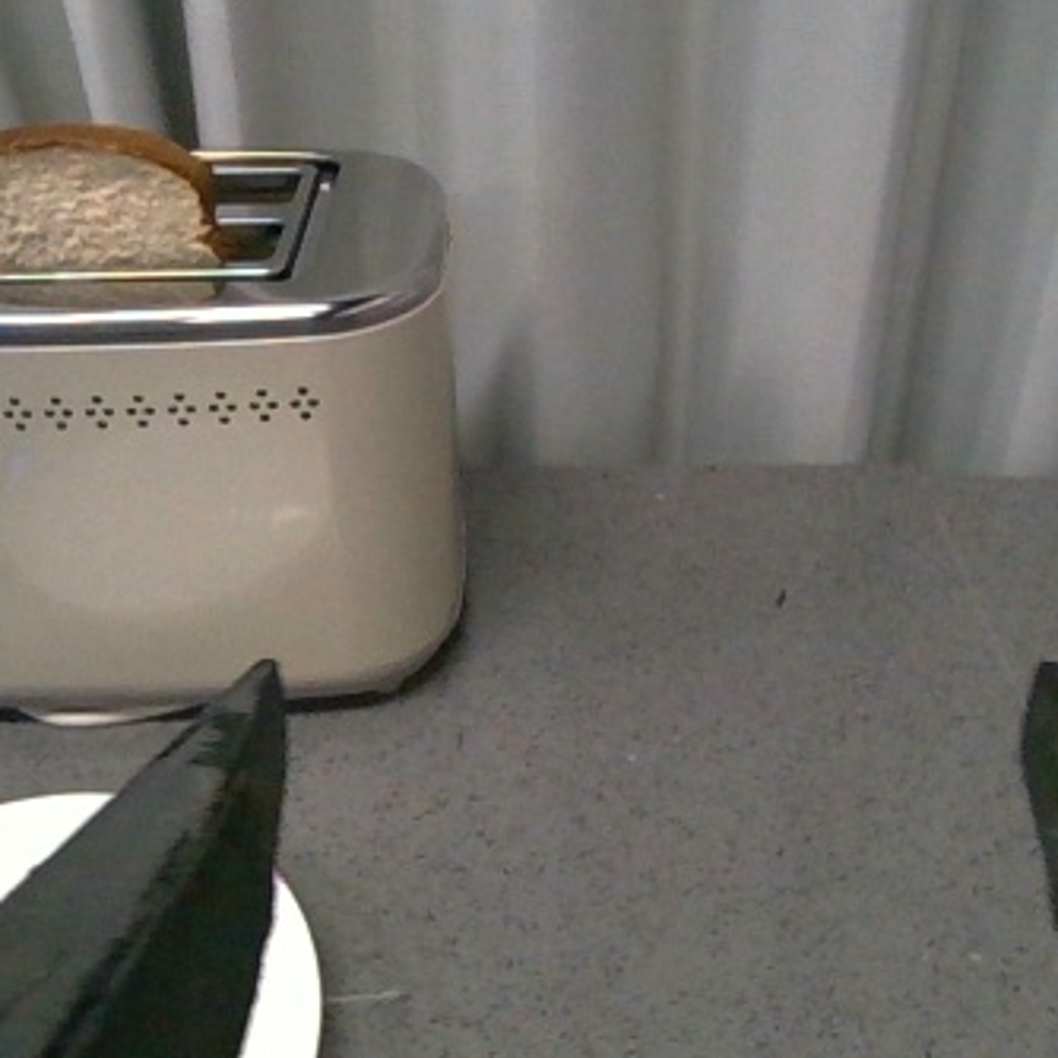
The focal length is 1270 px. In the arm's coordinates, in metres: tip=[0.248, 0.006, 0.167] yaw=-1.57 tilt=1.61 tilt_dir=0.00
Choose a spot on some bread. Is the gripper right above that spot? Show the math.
Bread: at (64, 197)
Going straight down, the gripper lands: below the image
Gap right in the image ≈ -0.162 m
Gap up in the image ≈ 0.319 m
Image right, in the arm's axes = (cos(yaw), sin(yaw)) = (cos(-1.57), sin(-1.57)) = (0.001, -1.000)
Image up, in the arm's axes = (-sin(yaw), cos(yaw)) = (1.000, 0.001)
Move = gap right × image right + gap up × image up = -0.162 × (0.001, -1.000) + 0.319 × (1.000, 0.001) = (0.319, 0.162) m
New position = tip + move = (0.248, 0.006) + (0.319, 0.162) = (0.567, 0.168) m
Length of the move = √(0.319² + 0.162²) = 0.358 m
Lined up (within 0.02 m)? 0.358 ≥ 0.02, so no
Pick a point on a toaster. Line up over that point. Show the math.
Toaster: at (71, 498)
Going straight down, the gripper lands: below the image
Gap right in the image ≈ -0.169 m
Gap up in the image ≈ 0.288 m
Image right, in the arm's axes = (cos(yaw), sin(yaw)) = (cos(-1.57), sin(-1.57)) = (0.001, -1.000)
Image up, in the arm's axes = (-sin(yaw), cos(yaw)) = (1.000, 0.001)
Move = gap right × image right + gap up × image up = -0.169 × (0.001, -1.000) + 0.288 × (1.000, 0.001) = (0.288, 0.169) m
New position = tip + move = (0.248, 0.006) + (0.288, 0.169) = (0.536, 0.175) m
Length of the move = √(0.288² + 0.169²) = 0.334 m
Lined up already (within 0.02 m)? 0.334 ≥ 0.02, so no
